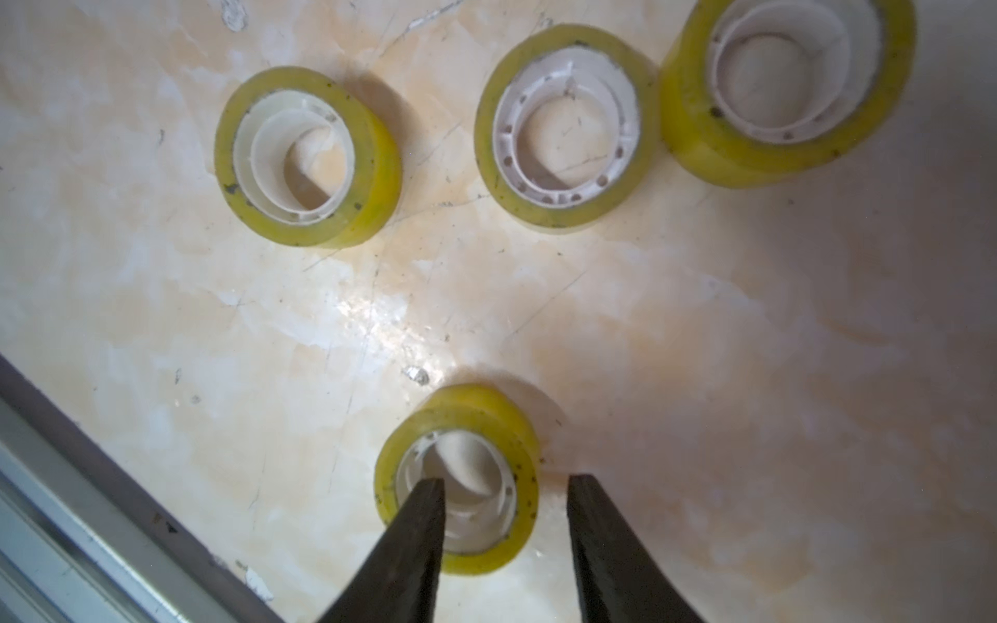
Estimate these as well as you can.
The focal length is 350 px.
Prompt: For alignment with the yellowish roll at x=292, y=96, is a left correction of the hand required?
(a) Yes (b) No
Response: (a)

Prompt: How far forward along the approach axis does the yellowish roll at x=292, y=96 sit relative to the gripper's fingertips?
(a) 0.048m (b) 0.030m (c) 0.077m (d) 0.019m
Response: (a)

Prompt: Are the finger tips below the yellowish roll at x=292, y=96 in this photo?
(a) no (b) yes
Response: (b)

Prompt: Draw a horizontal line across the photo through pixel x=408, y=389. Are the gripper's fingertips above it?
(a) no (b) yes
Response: (a)

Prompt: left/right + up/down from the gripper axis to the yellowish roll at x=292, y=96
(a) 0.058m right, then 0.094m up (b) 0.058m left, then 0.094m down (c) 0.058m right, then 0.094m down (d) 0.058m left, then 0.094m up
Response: (d)

